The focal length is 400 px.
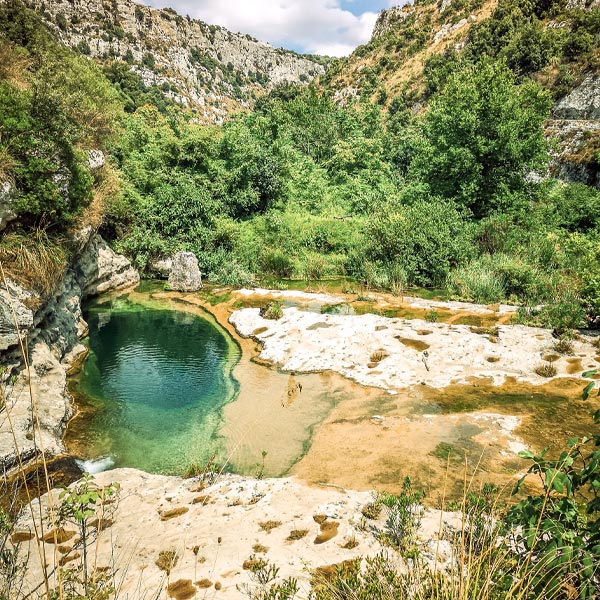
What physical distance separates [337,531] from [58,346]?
951 cm

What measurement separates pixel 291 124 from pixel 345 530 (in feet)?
140

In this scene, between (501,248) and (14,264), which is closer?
(14,264)

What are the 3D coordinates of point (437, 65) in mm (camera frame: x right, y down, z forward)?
(17835, -30417, 51875)

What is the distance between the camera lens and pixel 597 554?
199 centimetres

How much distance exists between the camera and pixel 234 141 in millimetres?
26797

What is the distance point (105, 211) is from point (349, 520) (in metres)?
17.3

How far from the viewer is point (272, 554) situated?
4.48m

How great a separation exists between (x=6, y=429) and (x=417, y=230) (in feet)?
54.1

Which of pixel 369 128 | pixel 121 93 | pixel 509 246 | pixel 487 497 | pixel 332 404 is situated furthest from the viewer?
pixel 121 93

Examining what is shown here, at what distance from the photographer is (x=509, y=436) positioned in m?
7.26

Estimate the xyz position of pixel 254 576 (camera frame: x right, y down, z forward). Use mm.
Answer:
(-464, 2820, 4078)

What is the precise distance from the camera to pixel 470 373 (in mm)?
9719

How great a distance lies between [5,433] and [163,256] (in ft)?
50.0

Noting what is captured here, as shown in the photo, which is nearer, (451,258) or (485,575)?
(485,575)

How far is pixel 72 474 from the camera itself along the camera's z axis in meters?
6.80

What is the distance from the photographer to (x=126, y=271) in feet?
64.4

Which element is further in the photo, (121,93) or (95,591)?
(121,93)

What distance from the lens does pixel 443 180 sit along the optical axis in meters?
23.3

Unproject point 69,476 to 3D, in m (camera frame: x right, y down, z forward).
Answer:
(-3.87, 2.97, 6.72)

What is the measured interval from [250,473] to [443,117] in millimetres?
22751

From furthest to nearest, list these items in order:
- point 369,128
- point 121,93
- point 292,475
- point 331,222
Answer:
point 121,93 > point 369,128 > point 331,222 > point 292,475

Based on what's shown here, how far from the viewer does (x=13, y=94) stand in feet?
31.8
